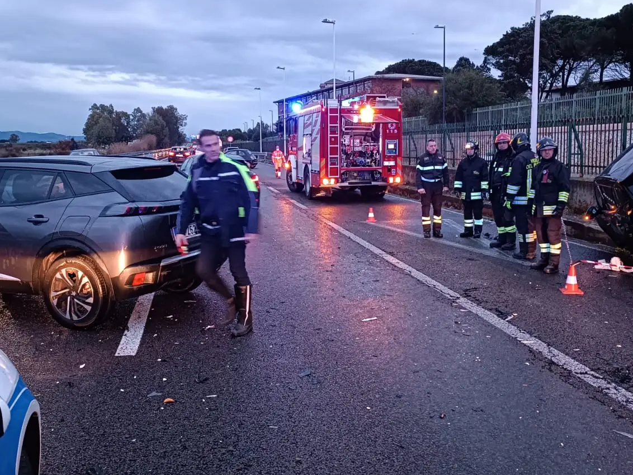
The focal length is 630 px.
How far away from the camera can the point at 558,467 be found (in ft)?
11.2

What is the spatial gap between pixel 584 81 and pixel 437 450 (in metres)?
38.8

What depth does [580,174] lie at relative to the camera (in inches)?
568

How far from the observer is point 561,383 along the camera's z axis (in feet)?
14.9

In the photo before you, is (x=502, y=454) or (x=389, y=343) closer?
(x=502, y=454)

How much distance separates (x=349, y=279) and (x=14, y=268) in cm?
386

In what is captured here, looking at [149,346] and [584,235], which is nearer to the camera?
[149,346]

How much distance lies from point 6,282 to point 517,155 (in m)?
6.90

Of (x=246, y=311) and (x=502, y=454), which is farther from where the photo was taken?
(x=246, y=311)

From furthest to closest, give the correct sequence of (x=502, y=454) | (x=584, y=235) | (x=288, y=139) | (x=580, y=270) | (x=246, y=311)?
(x=288, y=139) > (x=584, y=235) > (x=580, y=270) > (x=246, y=311) > (x=502, y=454)

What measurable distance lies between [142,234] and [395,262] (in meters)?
4.33

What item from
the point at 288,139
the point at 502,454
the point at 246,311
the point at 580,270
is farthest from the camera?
the point at 288,139

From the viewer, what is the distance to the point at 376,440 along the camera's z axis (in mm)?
3771

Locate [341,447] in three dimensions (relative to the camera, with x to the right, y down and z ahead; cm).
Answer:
(14, 121, 369)

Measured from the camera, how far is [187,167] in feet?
53.0

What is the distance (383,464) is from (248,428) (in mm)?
915

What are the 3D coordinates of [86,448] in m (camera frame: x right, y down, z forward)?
(-1.34, 1.23, 3.74)

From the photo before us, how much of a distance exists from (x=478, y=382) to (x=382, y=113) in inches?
570

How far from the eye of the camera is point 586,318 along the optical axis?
617cm

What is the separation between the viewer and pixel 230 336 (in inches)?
228

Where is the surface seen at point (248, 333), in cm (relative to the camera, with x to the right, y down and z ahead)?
(-62, 88, 582)

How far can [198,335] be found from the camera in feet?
19.1

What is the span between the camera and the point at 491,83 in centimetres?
3734
